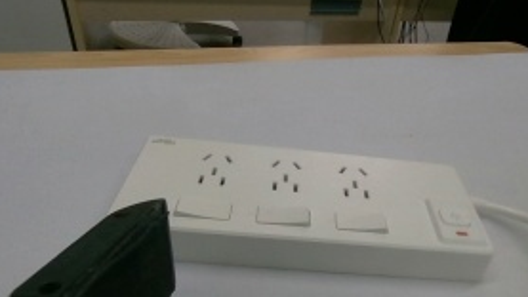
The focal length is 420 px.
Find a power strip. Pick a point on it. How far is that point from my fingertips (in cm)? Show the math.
Where the fingertips would meet: at (346, 218), depth ≈ 11.4 cm
Power strip: at (279, 208), depth ≈ 23.6 cm
Ahead = object depth - fingertip depth = 23.6 - 11.4 = 12.2 cm
Right of the fingertips ≈ -2.8 cm
Down from the fingertips ≈ 0.3 cm
Total distance = sqrt(ahead^2 + right^2 + down^2) = sqrt(12.2^2 + (-2.8)^2 + 0.3^2) = 12.5 cm
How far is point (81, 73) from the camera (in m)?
0.380
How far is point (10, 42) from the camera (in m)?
1.195
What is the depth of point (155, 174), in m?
0.247
